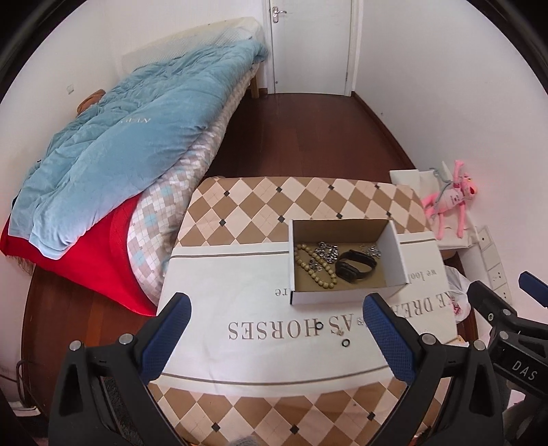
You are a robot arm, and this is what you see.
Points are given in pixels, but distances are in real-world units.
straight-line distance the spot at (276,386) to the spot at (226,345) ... 102 millimetres
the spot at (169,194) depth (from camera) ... 464 millimetres
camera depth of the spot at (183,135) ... 485 millimetres
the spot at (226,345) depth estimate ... 293 millimetres
